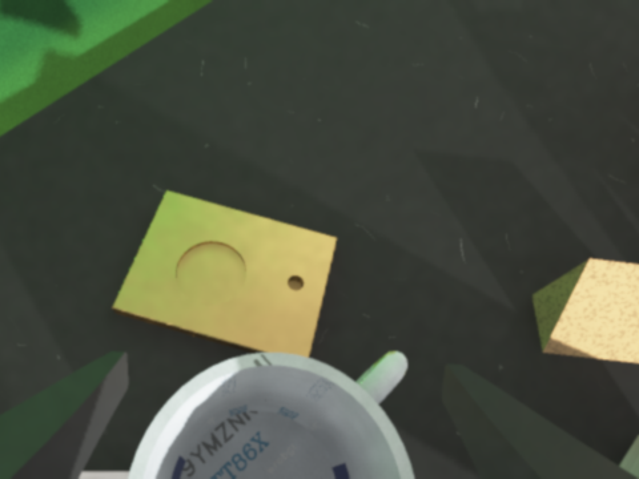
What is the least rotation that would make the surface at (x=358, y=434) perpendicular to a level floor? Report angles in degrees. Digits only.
2
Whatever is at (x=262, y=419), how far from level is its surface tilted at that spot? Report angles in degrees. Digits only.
0
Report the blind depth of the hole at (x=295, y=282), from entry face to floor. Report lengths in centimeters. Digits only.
0.8
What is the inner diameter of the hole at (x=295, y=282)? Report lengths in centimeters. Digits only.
0.9
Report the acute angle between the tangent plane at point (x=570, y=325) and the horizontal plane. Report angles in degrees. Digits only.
56
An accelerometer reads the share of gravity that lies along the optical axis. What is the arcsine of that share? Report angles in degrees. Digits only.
60
